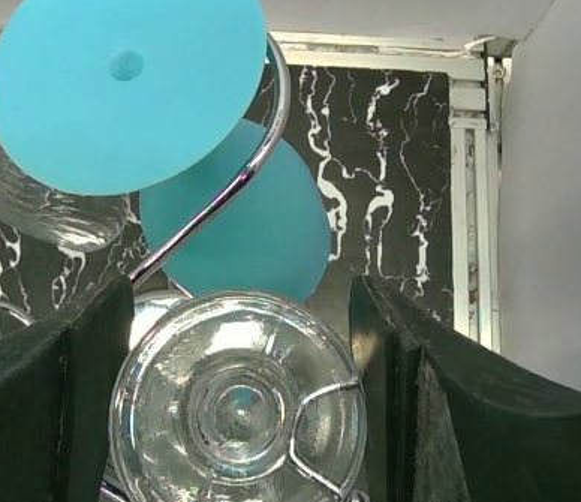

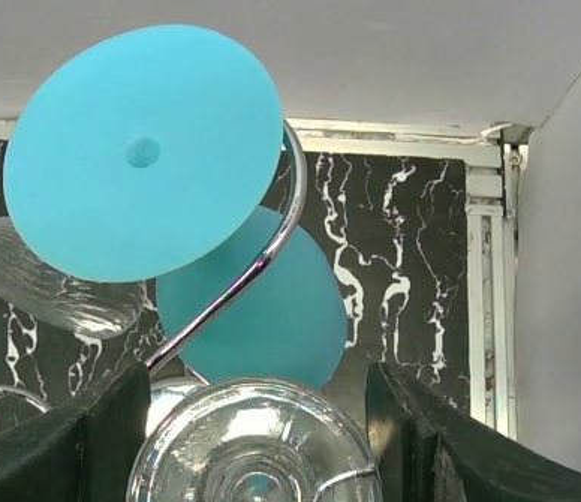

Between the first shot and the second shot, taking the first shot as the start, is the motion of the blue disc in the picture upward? no
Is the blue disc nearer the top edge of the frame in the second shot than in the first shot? no
